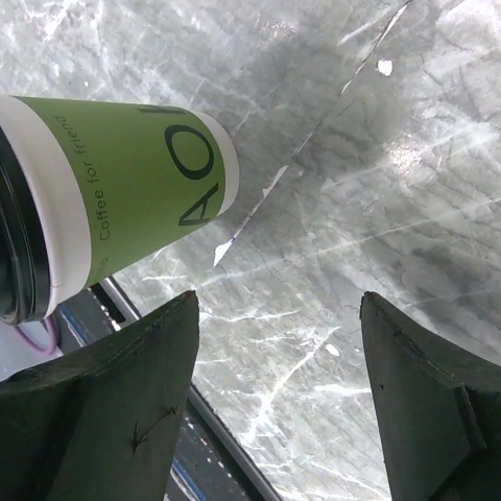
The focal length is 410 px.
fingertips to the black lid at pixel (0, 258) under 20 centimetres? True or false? true
